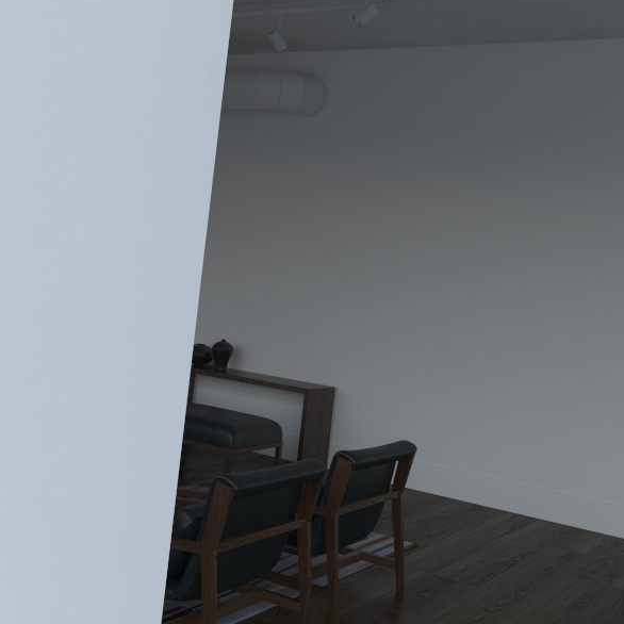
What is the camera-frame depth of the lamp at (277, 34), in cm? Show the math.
Edges: (278, 15), (283, 51)
Physical span across the line of sight ≈ 24.4 cm
Span in pixels = √((283 - 278)² + (51 - 15)²) = 36 px
Focal length ≈ 940 px
Depth = focal length × physical span / span in pixels = 940 × 24.4 / 36 = 637.1 cm
